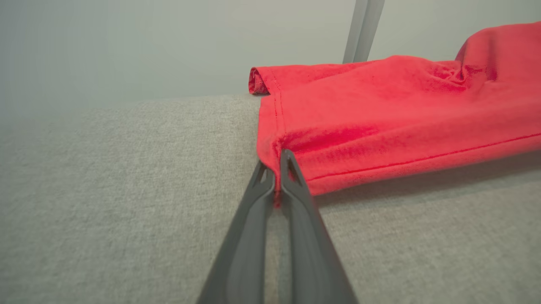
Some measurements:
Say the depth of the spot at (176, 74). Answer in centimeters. ~47.0 cm
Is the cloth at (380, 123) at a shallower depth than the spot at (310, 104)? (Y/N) Y
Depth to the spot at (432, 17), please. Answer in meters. ~0.493 m
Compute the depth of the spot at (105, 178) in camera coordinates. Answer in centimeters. ~12.9 cm
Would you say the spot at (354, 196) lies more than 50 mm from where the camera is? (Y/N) Y
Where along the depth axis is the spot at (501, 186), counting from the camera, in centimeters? ~12.2 cm
